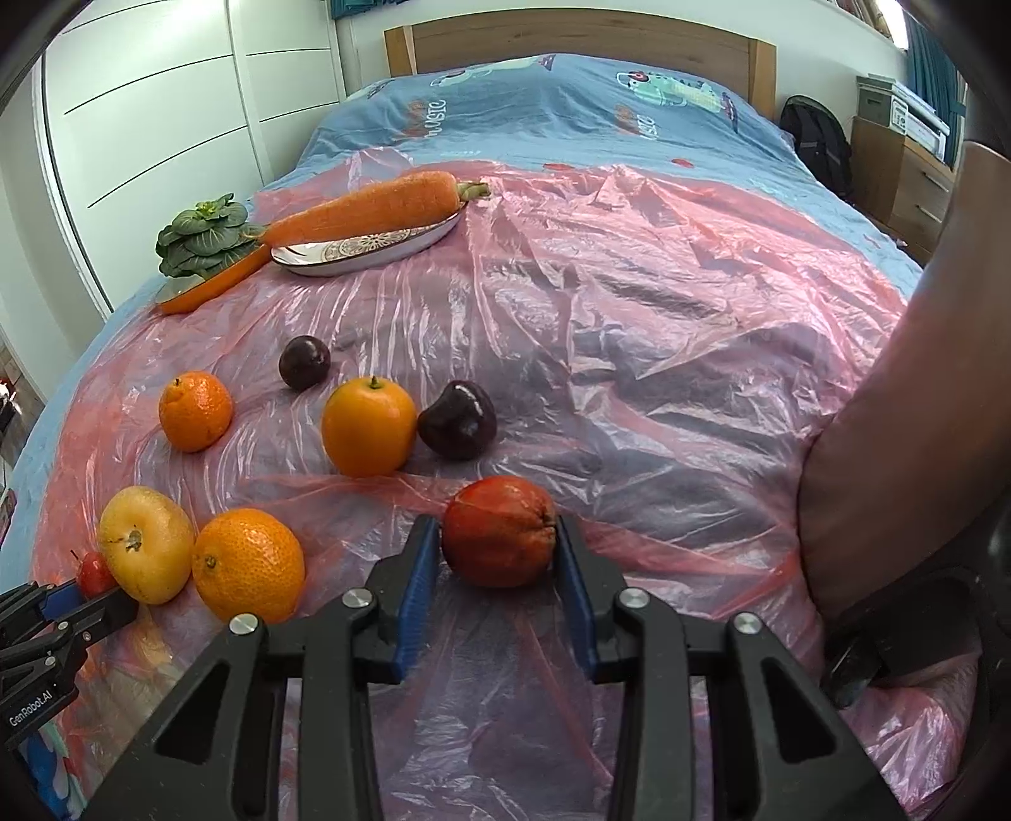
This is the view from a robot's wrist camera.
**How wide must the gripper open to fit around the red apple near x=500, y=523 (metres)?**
0.033 m.

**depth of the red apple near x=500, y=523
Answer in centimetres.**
10.4 cm.

